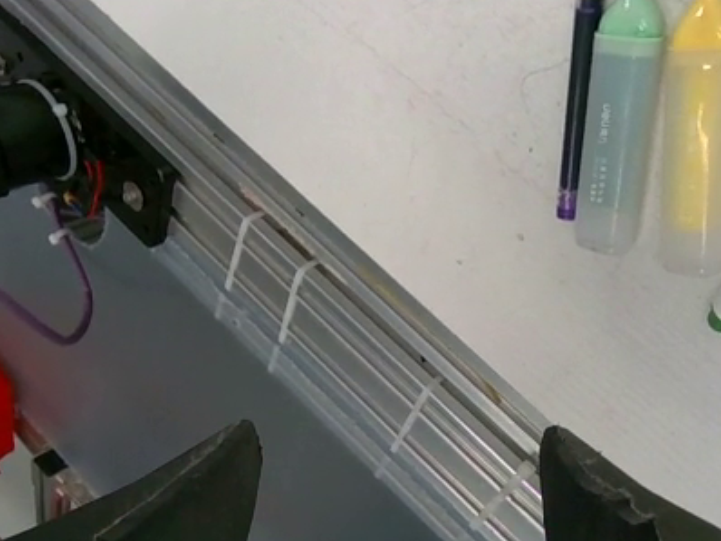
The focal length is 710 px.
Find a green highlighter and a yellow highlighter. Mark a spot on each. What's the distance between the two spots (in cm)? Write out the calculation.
Green highlighter: at (631, 33), depth ~ 23.3 cm
Yellow highlighter: at (707, 49), depth ~ 22.1 cm
Difference across the image ~ 2.3 cm
Depth difference = 23.3 - 22.1 = 1.2 cm
Distance = sqrt(difference across the image**2 + depth difference**2) = sqrt(2.3**2 + 1.2**2) = 2.6 cm
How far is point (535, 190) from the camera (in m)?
0.295
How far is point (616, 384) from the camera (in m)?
0.313
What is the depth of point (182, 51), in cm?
38.7
